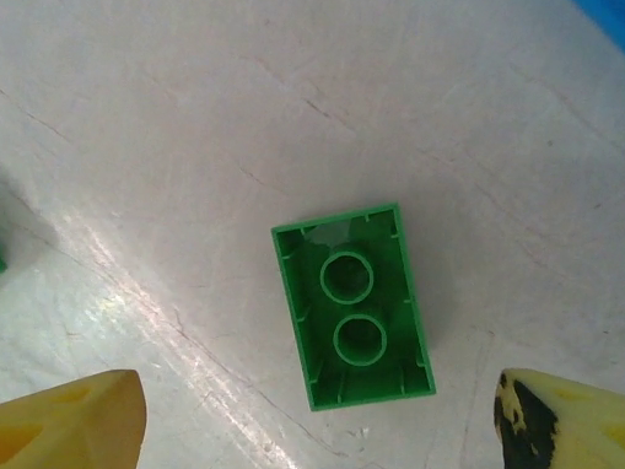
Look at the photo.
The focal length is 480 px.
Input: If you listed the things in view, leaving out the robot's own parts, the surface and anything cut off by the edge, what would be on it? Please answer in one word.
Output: Brick
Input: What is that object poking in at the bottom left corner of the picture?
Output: A gripper finger
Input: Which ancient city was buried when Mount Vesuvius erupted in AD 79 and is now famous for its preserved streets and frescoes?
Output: Pompeii
Input: For this image, is the green brick seen at <354, 305> less than 22 cm away from the camera? Return a boolean.
Output: true
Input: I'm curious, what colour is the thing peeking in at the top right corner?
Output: The thing in the top right corner is blue.
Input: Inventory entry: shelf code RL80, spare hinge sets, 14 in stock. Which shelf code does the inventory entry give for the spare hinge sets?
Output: The shelf code is RL80.
